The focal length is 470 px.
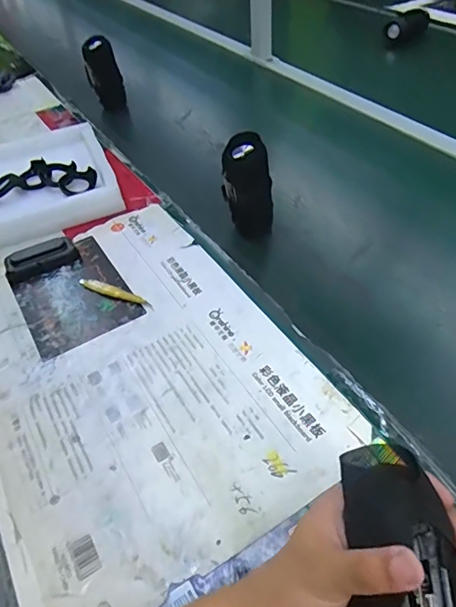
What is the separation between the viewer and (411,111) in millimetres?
1471

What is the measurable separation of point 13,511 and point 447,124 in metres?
1.530

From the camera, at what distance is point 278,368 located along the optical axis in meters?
0.563

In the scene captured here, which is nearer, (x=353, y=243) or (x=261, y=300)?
(x=261, y=300)

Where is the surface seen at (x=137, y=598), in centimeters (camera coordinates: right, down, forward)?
(-7.8, 25.4, 40.6)

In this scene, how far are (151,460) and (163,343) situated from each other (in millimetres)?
158

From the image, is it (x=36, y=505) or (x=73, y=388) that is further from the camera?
(x=73, y=388)

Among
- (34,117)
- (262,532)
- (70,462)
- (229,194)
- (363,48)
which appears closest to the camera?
(262,532)

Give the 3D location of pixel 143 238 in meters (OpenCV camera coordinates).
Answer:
(-0.135, -0.105, 0.756)

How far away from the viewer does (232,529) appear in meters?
0.440

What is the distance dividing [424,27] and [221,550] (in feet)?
4.748

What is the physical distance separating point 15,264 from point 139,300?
21.3 centimetres

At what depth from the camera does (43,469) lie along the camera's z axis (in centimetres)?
49.7

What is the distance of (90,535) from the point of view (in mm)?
445

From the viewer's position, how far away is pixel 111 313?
650 millimetres

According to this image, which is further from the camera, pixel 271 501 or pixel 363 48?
pixel 363 48

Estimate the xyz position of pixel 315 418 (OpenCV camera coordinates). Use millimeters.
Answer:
(95, 125, 515)

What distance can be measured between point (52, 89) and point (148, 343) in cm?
104.5

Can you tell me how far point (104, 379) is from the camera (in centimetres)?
57.7

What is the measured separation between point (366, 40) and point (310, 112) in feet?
1.941

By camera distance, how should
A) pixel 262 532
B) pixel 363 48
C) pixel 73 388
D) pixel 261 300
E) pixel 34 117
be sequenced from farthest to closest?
pixel 363 48 > pixel 34 117 > pixel 261 300 > pixel 73 388 > pixel 262 532

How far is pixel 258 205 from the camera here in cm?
72.1

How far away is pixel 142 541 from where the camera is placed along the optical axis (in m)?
0.437
